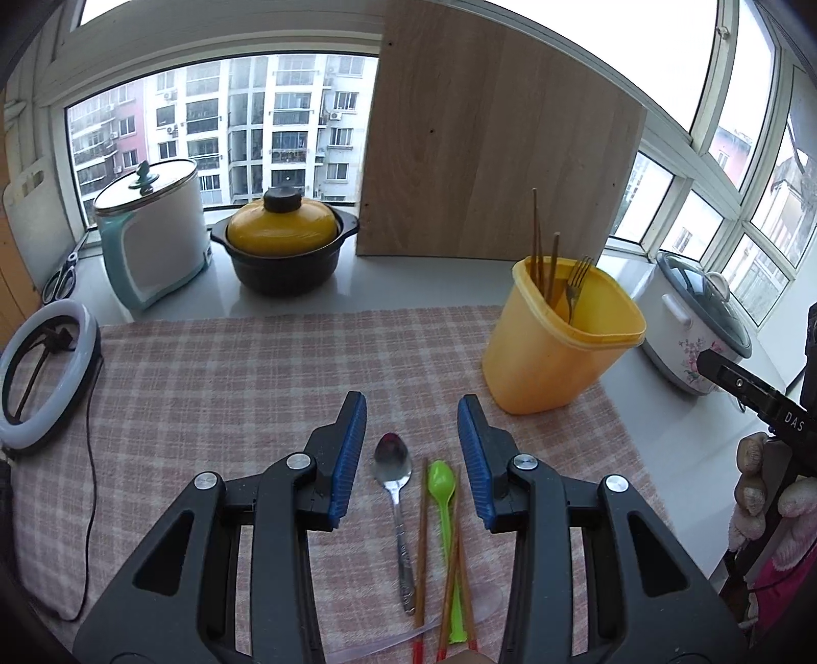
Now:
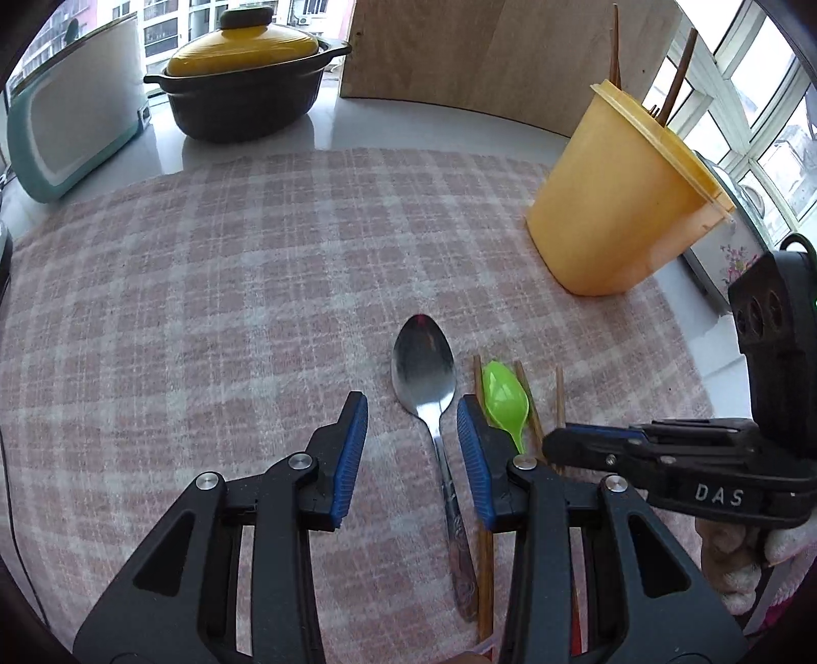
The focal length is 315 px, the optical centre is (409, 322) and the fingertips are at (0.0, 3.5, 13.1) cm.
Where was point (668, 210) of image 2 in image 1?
[558, 359]
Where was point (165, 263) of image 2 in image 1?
[241, 387]
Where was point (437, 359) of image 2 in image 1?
[399, 458]
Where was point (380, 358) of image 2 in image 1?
[368, 456]
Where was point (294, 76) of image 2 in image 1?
[320, 257]
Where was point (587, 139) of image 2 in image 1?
[510, 311]
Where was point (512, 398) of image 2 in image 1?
[445, 482]
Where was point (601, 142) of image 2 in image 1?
[515, 316]
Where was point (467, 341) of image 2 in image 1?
[422, 448]
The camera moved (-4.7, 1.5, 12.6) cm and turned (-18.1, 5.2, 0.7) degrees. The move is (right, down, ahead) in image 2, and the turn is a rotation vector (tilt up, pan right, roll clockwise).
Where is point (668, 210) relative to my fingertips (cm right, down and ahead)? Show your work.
Match in image 1: (558, 359)
Lens distortion: too large to triangulate
Depth: about 12.7 cm
Right of the camera: about 14.9 cm
Down from the camera: about -6.5 cm
Offset = (right, down, depth) - fingertips = (14.9, -6.5, 12.7) - (0.0, 3.5, 13.1) = (14.9, -10.0, -0.4) cm
Between the fingers? no
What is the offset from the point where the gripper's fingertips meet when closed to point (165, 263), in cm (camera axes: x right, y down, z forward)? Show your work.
Match in image 1: (241, 387)
Lens distortion: too large to triangulate
Depth: about 14.9 cm
Right of the camera: about -15.1 cm
Down from the camera: about -3.6 cm
Offset = (right, down, depth) - fingertips = (-15.1, -3.6, 14.9) - (0.0, 3.5, 13.1) = (-15.1, -7.1, 1.8) cm
Between the fingers? no
